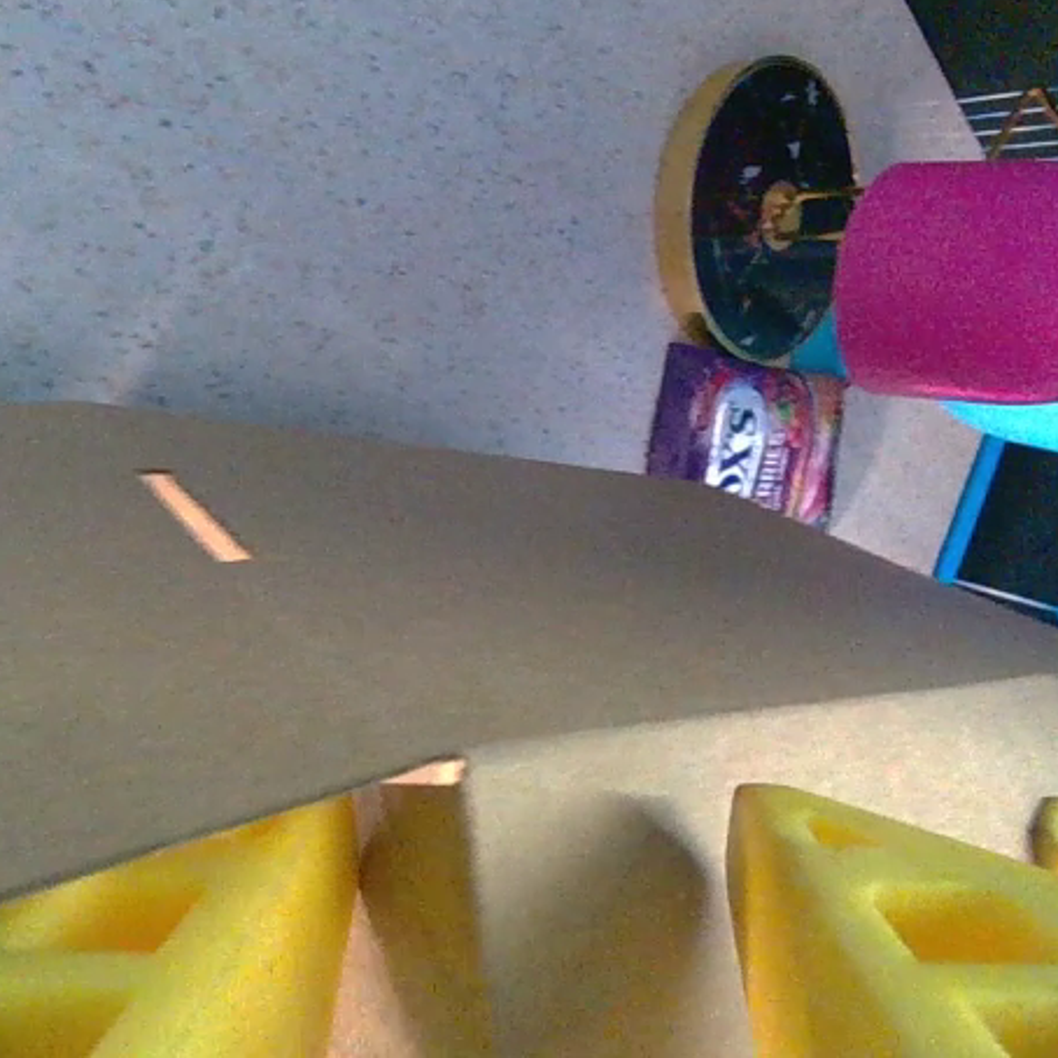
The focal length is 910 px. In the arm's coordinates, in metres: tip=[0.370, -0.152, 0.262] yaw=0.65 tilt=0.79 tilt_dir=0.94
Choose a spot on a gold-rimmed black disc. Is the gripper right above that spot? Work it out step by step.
Gold-rimmed black disc: pixel (758, 203)
Going straight down, the gripper lands at: (541, 830)
Error right in the image ≈ 0.362 m
Error up in the image ≈ 0.079 m
Image right, in the arm's axes = (cos(yaw), sin(yaw)) = (cos(0.65), sin(0.65)) = (0.796, 0.605)
Image up, in the arm's axes = (-sin(yaw), cos(yaw)) = (-0.605, 0.796)
Move = error right · image right + error up · image up = 0.362 · (0.796, 0.605) + 0.079 · (-0.605, 0.796) = (0.240, 0.282) m
Goal = tip + move = (0.370, -0.152) + (0.240, 0.282) = (0.610, 0.130) m
Distance to move = √(0.240² + 0.282²) = 0.370 m
Lined up (within 0.02 m)? 0.370 ≥ 0.02, so no
